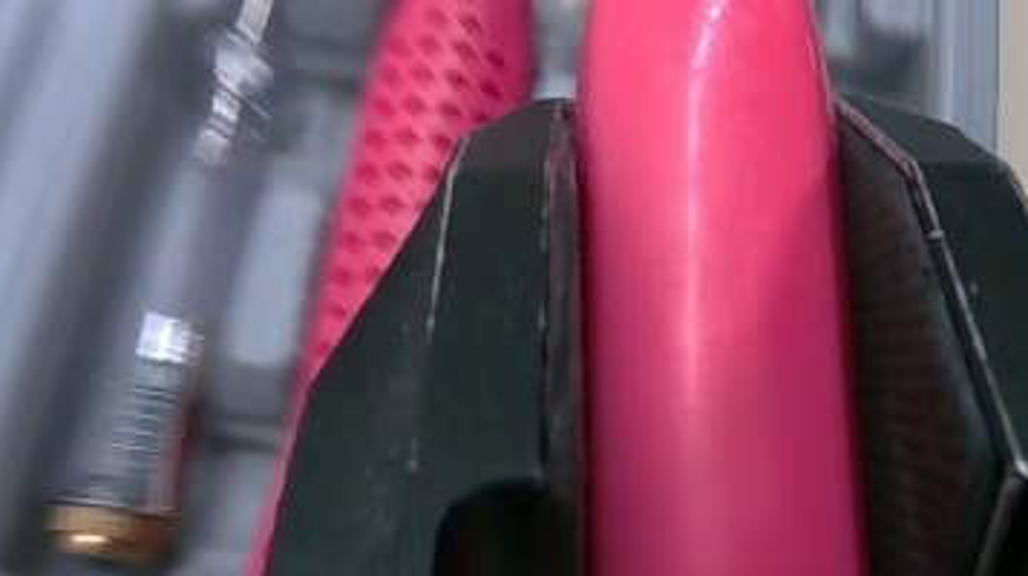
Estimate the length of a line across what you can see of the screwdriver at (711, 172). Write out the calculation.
Actual size ≈ 1.9 cm
Edges: (581, 175), (837, 171)
Size in pixels = √((837 − 581)² + (175 − 171)²) = 256 px
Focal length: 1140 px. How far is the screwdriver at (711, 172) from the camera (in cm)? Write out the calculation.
Distance = focal length × actual size / size in pixels = 1140 × 1.9 / 256 = 8.5 cm
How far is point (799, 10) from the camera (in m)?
0.090
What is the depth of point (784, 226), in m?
0.080
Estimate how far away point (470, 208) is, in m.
0.073
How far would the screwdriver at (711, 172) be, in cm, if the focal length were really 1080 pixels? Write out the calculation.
Distance = focal length × actual size / size in pixels = 1080 × 1.9 / 256 = 8.0 cm
